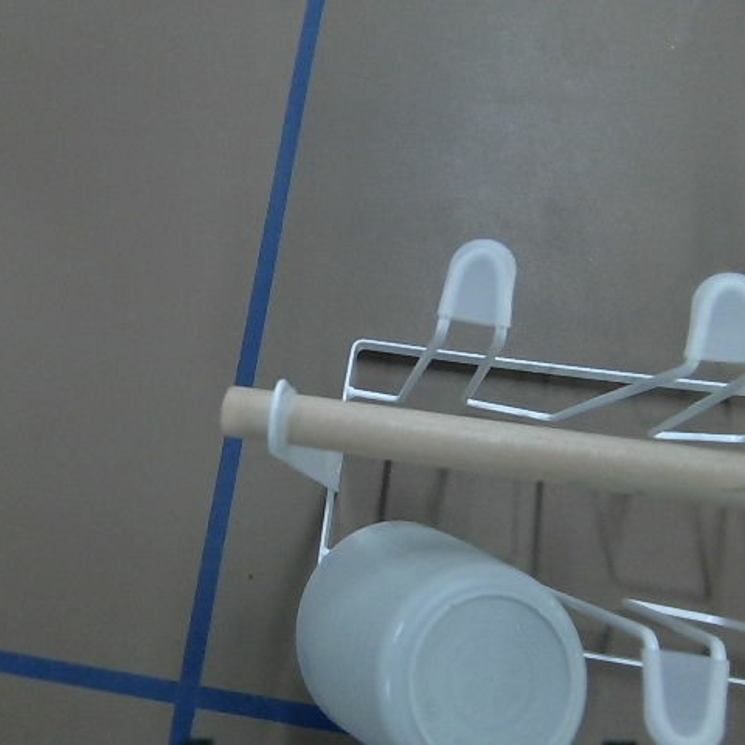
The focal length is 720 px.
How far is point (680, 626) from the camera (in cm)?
31.9
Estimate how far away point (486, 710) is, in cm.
17.9
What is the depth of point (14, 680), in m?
0.34
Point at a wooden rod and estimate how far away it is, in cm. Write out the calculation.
Pixel: (388, 433)
Edges: (561, 483), (567, 432)
Span in pixels = √((567 - 561)² + (483 - 432)²) = 51 px
Physical span ≈ 1.3 cm
Depth = focal length × physical span / span in pixels = 720 × 1.3 / 51 = 18.4 cm
